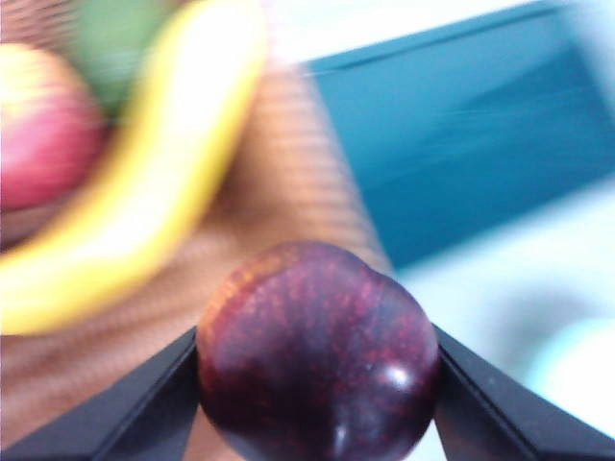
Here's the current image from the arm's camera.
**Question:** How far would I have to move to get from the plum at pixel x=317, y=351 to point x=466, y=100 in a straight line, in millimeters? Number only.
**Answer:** 276

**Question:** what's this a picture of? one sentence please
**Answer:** a gripper is holding a dark purple plum, with a banana and other items blurred behind it.

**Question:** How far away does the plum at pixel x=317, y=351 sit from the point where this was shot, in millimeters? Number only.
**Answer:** 94

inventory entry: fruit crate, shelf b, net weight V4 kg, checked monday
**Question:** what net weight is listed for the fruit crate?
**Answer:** V4 kg

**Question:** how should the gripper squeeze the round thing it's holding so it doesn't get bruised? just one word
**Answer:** gently

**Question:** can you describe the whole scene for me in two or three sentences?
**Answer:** a dark, shiny plum is held between black gripper fingers at the bottom of the view. behind it on the left, a yellow banana, a reddish round fruit and something green sit on a brown surface. to the right there's a blurry teal rectangular object on a pale surface, with a bright white rounded thing near the edge.

